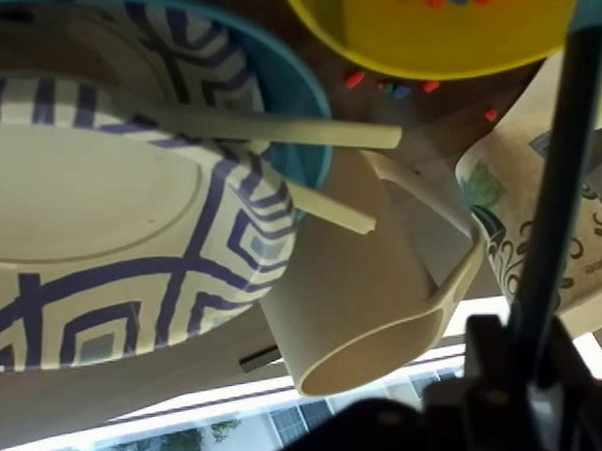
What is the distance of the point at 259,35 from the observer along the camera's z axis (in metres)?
0.192

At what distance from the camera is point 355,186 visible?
35.0 centimetres

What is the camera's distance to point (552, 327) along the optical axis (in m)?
0.152

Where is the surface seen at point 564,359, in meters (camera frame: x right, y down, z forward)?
(0.050, 0.026, 0.139)

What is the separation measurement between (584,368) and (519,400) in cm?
2.2

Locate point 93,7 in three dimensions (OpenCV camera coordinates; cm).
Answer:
(-5.9, -6.2, 22.9)

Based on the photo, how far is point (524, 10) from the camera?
24.9 cm

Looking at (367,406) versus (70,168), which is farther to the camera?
(70,168)

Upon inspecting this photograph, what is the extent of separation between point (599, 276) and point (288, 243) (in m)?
0.202

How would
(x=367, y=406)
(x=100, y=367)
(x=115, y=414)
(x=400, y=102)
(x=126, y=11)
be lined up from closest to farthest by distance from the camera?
(x=367, y=406)
(x=126, y=11)
(x=400, y=102)
(x=100, y=367)
(x=115, y=414)

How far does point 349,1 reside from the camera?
213 mm

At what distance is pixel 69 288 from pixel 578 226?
0.819ft

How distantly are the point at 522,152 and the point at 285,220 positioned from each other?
9.06 inches

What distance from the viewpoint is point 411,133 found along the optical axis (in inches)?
15.32

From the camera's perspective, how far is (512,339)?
5.85 inches

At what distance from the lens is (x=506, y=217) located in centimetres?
40.1

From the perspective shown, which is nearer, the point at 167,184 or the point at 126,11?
the point at 126,11

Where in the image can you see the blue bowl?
(302, 93)
